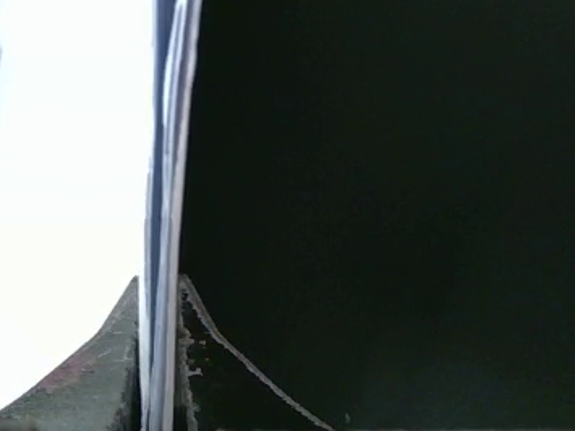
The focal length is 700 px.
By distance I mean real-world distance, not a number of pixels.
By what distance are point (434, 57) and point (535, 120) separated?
0.025 meters

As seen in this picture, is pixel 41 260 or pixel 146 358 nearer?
pixel 146 358

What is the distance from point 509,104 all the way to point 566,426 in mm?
66

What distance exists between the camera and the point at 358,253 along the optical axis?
170mm

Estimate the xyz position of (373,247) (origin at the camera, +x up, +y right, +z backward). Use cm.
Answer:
(-0.7, 1.9, -16.8)

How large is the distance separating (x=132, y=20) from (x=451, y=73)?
95 millimetres

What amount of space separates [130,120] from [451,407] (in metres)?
0.115

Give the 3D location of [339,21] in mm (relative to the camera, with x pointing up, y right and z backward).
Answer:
(45, 12, -165)

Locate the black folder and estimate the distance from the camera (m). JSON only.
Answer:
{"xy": [498, 89], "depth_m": 0.150}

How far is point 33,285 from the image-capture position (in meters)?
0.238

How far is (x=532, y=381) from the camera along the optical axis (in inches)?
6.04

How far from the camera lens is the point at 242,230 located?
0.178 metres

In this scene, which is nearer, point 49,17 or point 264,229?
point 264,229

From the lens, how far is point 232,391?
8.7cm

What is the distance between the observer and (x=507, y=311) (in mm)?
154

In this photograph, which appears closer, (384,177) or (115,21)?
(384,177)

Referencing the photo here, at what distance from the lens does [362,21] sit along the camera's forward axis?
16.2 centimetres

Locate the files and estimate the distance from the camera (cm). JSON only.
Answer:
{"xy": [44, 122], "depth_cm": 22.5}

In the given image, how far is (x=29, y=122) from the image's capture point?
0.752 feet
